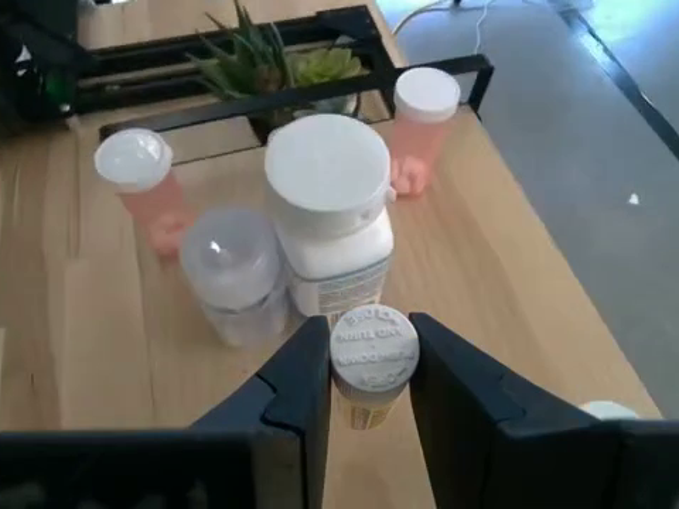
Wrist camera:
Say which is more distant from the camera: the small green plant at (269, 64) or the white jar at (327, 212).
the small green plant
Give me the direct distance from the small green plant at (269, 64) to point (631, 147).
1697 mm
Please report the distance between the lens and the white cap at (372, 351).
91 mm
Which one is closer to the lens, point (631, 147) or point (10, 463), in this image?
point (10, 463)
For this image, determine the depth of point (143, 405).
322 mm
I need to know which is nearer the camera, point (488, 41) or point (99, 385).
point (99, 385)
Estimate the camera's range to point (500, 65).
1818 mm
